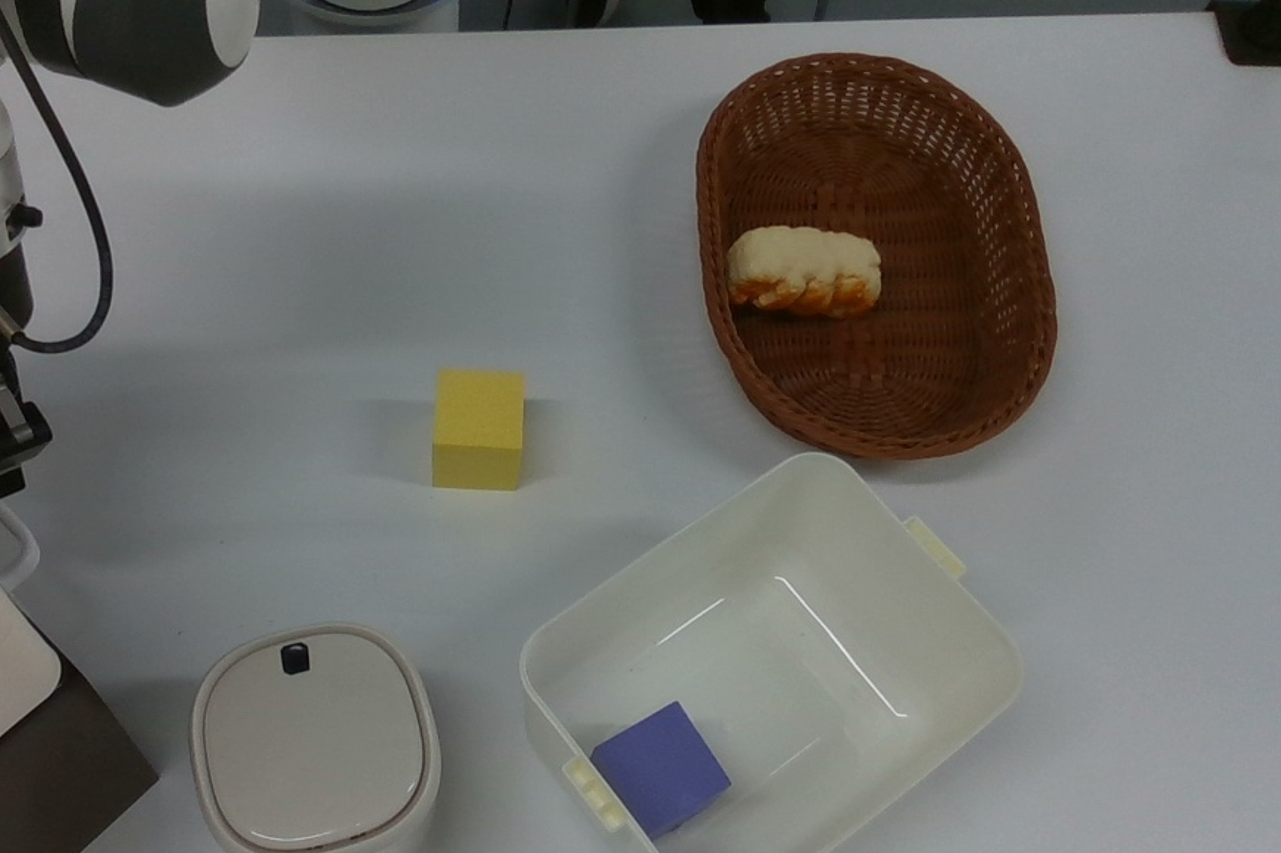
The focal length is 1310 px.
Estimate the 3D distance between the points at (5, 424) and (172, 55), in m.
0.212
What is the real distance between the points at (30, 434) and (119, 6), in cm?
22.0
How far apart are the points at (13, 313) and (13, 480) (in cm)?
13.2
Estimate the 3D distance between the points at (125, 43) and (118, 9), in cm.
1.4
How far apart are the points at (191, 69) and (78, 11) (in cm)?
5.2
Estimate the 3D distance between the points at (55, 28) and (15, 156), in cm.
6.0
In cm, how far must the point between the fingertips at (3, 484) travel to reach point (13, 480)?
2.2
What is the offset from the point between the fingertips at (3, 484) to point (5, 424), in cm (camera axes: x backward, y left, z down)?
9.2, -3.4, -2.8
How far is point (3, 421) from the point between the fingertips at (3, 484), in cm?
10.5
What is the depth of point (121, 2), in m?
0.558
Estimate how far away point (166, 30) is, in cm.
56.4
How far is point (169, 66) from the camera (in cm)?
57.9
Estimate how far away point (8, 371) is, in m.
0.661
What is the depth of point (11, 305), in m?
0.641
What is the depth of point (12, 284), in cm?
63.6
